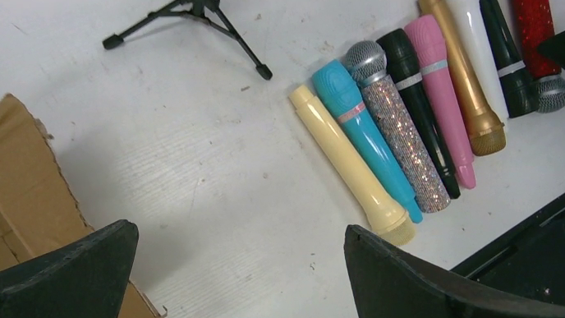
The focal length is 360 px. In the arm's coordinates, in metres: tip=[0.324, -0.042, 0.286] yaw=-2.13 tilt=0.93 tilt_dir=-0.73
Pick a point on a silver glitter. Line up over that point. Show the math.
Silver glitter: pixel (379, 93)
Spot straight below the gripper: (196, 209)
Error right in the picture ~ 0.219 m
Error up in the picture ~ 0.143 m
Picture right, in the arm's axes = (cos(yaw), sin(yaw)) = (cos(-2.13), sin(-2.13)) = (-0.531, -0.848)
Picture up, in the arm's axes = (-sin(yaw), cos(yaw)) = (0.848, -0.531)
Move = error right * picture right + error up * picture up = 0.219 * (-0.531, -0.848) + 0.143 * (0.848, -0.531) = (0.005, -0.262) m
Target = tip + move = (0.324, -0.042) + (0.005, -0.262) = (0.329, -0.304) m
Distance to move = sqrt(0.005**2 + (-0.262)**2) = 0.262 m
Lined up to begin with (within 0.02 m)? 0.262 >= 0.02, so no
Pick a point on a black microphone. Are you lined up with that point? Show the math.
Black microphone: pixel (401, 56)
Spot straight below the gripper: (196, 209)
Error right in the picture ~ 0.249 m
Error up in the picture ~ 0.191 m
Picture right, in the arm's axes = (cos(yaw), sin(yaw)) = (cos(-2.13), sin(-2.13)) = (-0.531, -0.848)
Picture up, in the arm's axes = (-sin(yaw), cos(yaw)) = (0.848, -0.531)
Move = error right * picture right + error up * picture up = 0.249 * (-0.531, -0.848) + 0.191 * (0.848, -0.531) = (0.030, -0.313) m
Target = tip + move = (0.324, -0.042) + (0.030, -0.313) = (0.354, -0.355) m
Distance to move = sqrt(0.030**2 + (-0.313)**2) = 0.314 m
Lined up (within 0.02 m)? 0.314 >= 0.02, so no
